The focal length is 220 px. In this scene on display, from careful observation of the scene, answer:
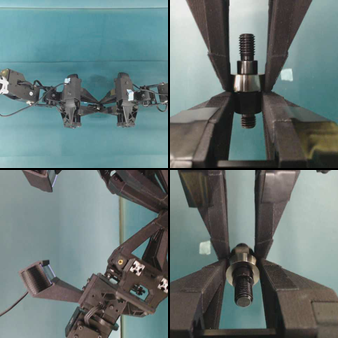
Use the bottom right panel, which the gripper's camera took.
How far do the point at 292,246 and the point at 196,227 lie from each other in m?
0.112

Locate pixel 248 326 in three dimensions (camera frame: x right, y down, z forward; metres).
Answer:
(-0.005, 0.069, 0.213)

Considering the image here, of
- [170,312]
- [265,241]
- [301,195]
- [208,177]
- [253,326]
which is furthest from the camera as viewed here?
[301,195]

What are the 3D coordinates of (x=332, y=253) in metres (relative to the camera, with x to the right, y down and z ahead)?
(0.093, 0.000, 0.266)

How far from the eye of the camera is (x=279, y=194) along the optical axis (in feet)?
0.341

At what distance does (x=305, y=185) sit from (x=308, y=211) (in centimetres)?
4.2

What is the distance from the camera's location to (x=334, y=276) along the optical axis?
25.1cm

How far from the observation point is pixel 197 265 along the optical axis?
9.08 inches

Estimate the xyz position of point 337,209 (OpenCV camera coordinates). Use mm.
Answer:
(112, -60, 299)

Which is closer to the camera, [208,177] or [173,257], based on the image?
[208,177]

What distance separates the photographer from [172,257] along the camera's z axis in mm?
232

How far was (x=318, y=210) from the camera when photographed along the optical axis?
29.3 centimetres

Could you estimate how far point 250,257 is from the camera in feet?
0.492

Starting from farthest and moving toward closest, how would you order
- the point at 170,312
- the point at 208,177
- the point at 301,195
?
the point at 301,195, the point at 208,177, the point at 170,312

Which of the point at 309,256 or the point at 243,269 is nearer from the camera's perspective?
the point at 243,269

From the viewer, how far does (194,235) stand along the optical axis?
24.5cm

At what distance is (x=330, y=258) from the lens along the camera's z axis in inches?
10.34

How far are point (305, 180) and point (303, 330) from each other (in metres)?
0.281

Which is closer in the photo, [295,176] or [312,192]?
[295,176]

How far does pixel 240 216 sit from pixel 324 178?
14.7 centimetres

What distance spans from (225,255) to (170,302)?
74 millimetres

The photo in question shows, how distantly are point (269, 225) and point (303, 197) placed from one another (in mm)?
203

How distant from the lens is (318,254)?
0.263 meters
